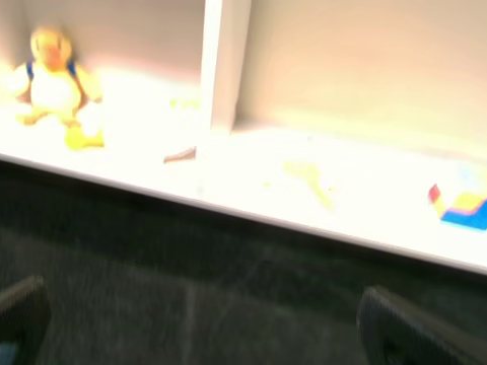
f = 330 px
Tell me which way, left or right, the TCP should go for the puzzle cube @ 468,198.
Right

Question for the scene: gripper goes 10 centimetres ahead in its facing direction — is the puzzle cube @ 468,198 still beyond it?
Yep

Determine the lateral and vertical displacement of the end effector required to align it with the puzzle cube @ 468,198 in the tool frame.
Right by 26.1 centimetres, down by 9.7 centimetres

